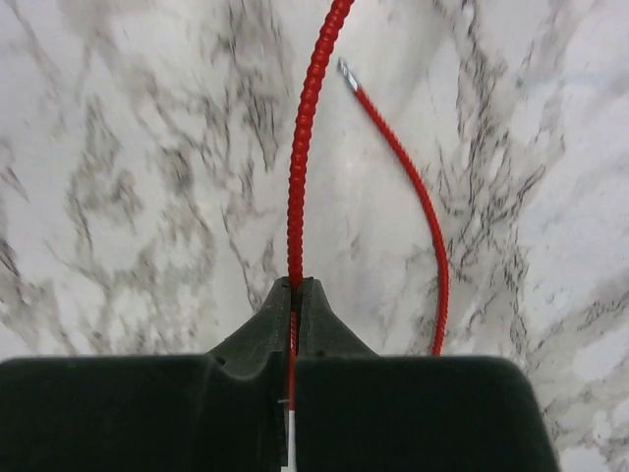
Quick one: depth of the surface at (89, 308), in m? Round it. 0.24
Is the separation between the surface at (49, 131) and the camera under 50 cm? yes
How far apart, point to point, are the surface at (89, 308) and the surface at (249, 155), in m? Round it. 0.14
